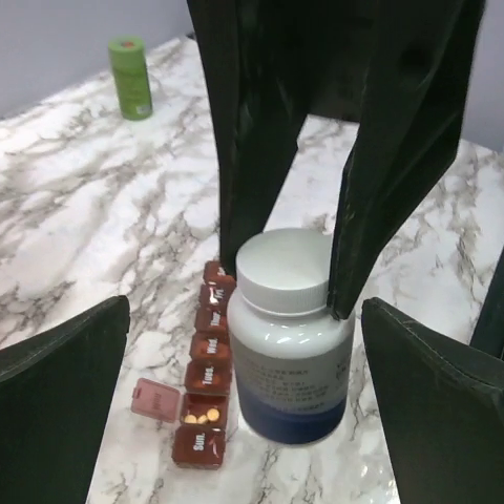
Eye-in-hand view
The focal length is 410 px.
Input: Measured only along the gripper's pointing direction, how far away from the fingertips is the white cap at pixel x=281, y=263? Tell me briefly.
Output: About 0.009 m, forward only.
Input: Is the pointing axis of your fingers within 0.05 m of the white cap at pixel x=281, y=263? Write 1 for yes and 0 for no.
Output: 1
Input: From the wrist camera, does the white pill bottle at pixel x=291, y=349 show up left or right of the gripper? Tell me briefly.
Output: My answer: right.
